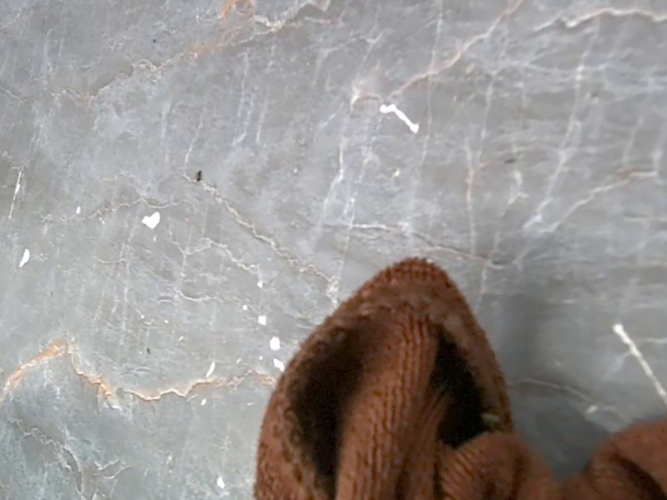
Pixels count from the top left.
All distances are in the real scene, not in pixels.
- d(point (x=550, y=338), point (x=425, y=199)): 47 millimetres
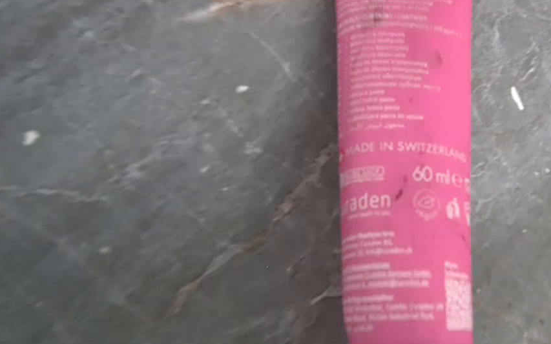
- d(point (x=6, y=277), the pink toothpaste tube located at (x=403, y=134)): 89 millimetres
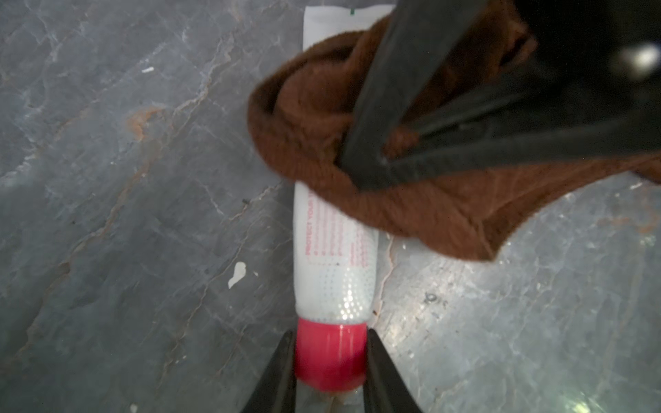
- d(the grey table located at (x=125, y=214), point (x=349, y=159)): 107 millimetres
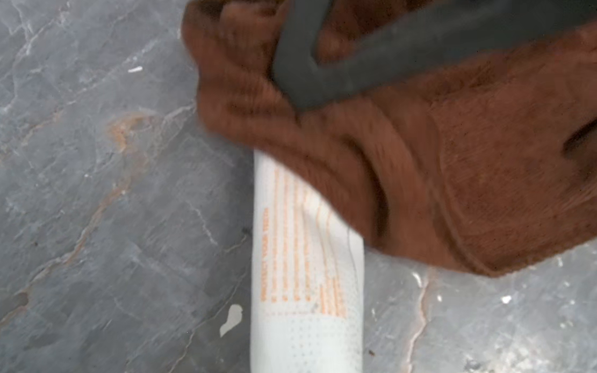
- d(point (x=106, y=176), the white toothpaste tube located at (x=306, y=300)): 98 millimetres
